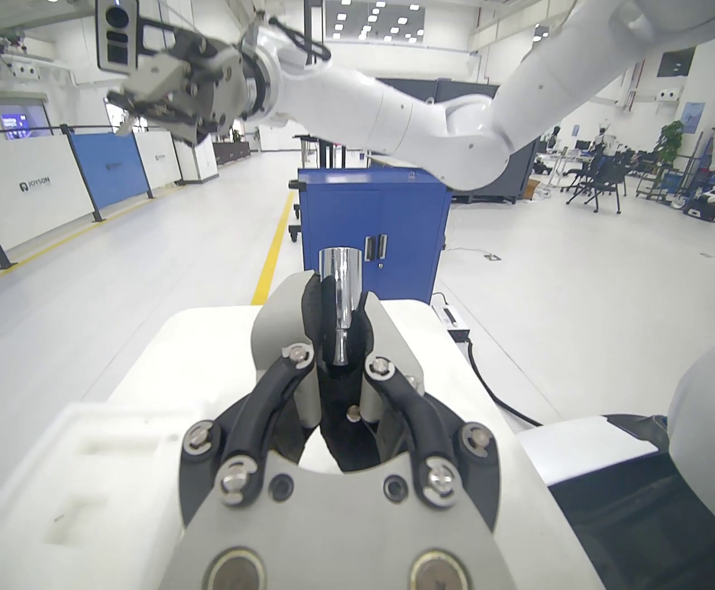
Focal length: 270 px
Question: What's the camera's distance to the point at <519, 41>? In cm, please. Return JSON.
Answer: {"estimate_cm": 506.5}

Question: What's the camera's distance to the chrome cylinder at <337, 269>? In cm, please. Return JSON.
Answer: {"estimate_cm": 11.7}

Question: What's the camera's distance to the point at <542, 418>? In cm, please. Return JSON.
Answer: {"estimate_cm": 106.4}

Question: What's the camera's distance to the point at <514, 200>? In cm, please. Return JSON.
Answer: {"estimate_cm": 433.7}

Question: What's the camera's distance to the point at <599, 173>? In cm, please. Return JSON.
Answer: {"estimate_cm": 419.3}

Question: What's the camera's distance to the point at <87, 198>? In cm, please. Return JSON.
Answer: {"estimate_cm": 317.7}

